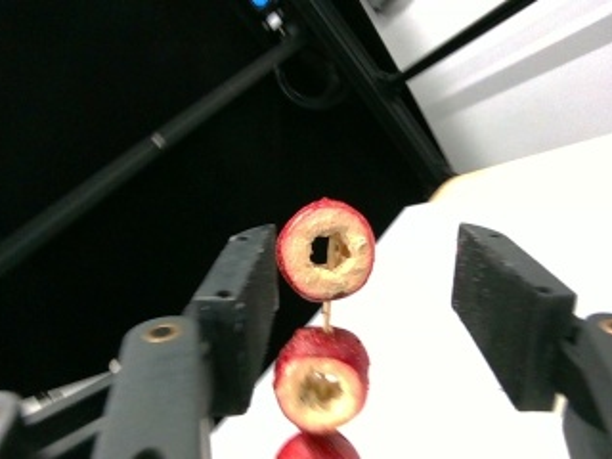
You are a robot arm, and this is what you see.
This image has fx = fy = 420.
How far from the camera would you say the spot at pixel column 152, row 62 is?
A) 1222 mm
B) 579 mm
A)

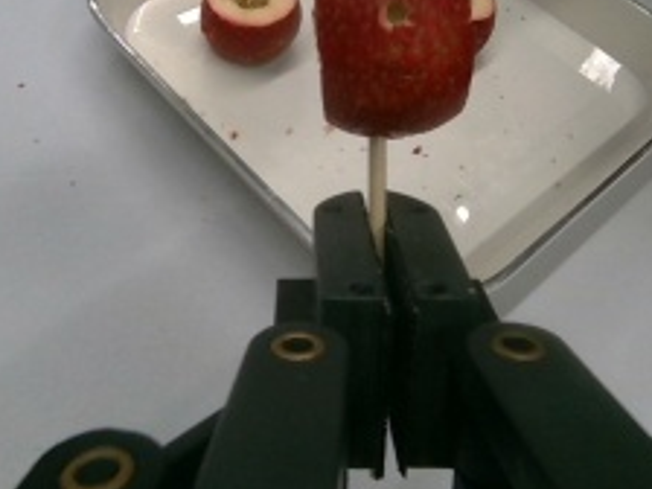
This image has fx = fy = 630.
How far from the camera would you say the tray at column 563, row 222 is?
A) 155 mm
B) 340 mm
A)

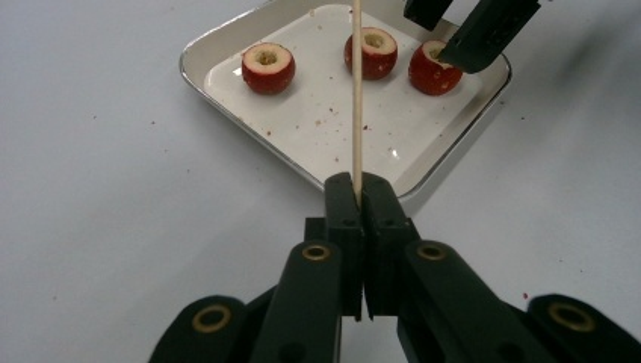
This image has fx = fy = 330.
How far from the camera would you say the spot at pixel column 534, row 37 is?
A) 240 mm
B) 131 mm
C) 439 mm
A)

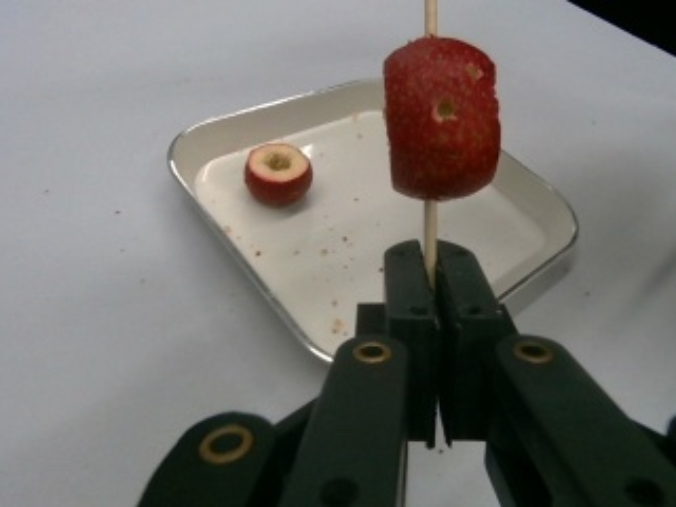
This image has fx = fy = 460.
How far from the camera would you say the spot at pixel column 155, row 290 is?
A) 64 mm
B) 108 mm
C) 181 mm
C)

